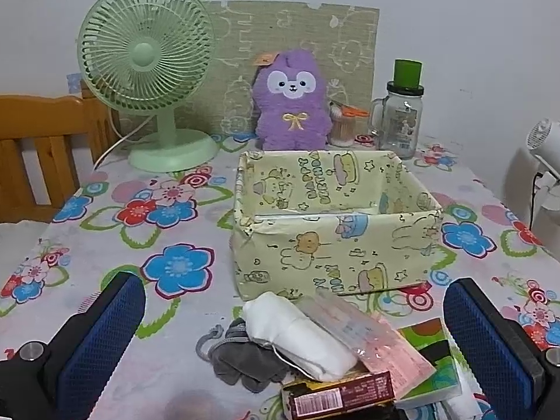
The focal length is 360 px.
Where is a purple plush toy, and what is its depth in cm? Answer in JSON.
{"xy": [287, 92], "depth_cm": 65.1}
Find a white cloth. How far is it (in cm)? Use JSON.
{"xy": [275, 321], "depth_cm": 24.8}
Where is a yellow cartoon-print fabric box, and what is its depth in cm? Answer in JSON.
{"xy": [342, 221], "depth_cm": 30.7}
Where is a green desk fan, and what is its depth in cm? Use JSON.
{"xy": [144, 37], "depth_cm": 45.8}
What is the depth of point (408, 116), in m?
0.650
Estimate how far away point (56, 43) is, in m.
0.640
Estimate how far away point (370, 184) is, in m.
0.464
